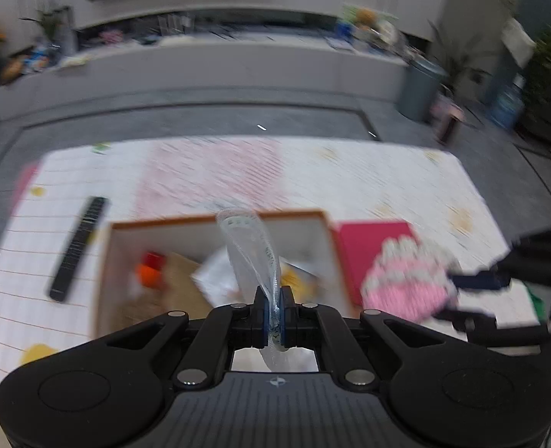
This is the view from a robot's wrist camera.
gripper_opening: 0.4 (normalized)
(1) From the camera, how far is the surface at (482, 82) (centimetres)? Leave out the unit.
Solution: 174.3
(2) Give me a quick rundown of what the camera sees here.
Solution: A black gripper reaches over a white table toward an open box with several items inside. A remote-like black object lies to the left of the box, and a dark red item sits to its right with a second black gripper holding something pink and white nearby. The background is blurry, with a grey floor and a pale surface along the far side.
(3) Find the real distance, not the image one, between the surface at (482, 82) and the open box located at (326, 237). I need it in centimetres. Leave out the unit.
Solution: 251.0
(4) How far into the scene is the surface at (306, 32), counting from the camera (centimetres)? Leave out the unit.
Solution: 158.9
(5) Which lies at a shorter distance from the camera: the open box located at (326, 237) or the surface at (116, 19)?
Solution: open box located at (326, 237)
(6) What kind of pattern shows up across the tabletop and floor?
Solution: Scattered purple-tinted blotches show up over much of both surfaces.
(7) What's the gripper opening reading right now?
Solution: The gripper opening reads 0.4 on a normalized scale.
